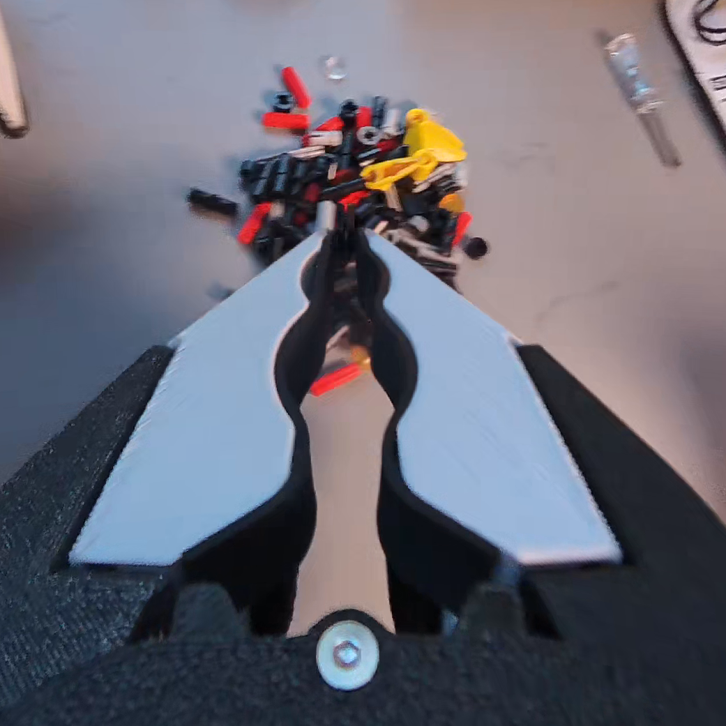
What's the distance from my viewpoint to pixel x=641, y=43?
A. 8.9 inches B. 1.4 inches C. 4.8 inches D. 2.6 inches
Answer: A
What's the distance from my viewpoint to pixel x=448, y=150?
A. 7.6 inches B. 12.9 inches C. 2.6 inches D. 4.4 inches
Answer: A
What's the distance from my viewpoint to pixel x=194, y=466?
A. 0.3 inches B. 0.6 inches C. 1.4 inches D. 3.0 inches
Answer: D
What's the distance from my viewpoint to pixel x=398, y=515?
A. 3.0 inches B. 1.5 inches
Answer: A
What's the distance from my viewpoint to pixel x=266, y=282?
A. 1.0 inches B. 2.0 inches C. 4.3 inches
Answer: C
What's the distance from my viewpoint to pixel x=676, y=264?
A. 8.3 inches B. 32.8 inches C. 16.5 inches
Answer: A
distance camera pixel x=460, y=31
A. 4.2 inches B. 5.9 inches C. 2.9 inches D. 8.3 inches
Answer: D
